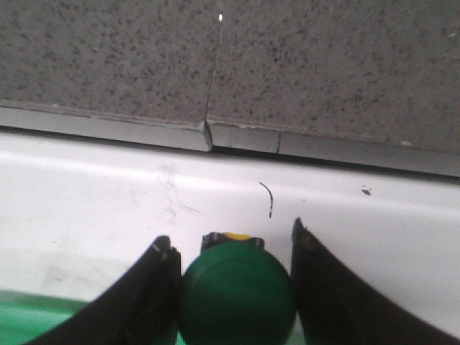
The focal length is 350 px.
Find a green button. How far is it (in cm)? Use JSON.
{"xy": [237, 297], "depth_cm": 8.9}
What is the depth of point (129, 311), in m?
0.068
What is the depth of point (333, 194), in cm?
26.0
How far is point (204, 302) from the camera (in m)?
0.090
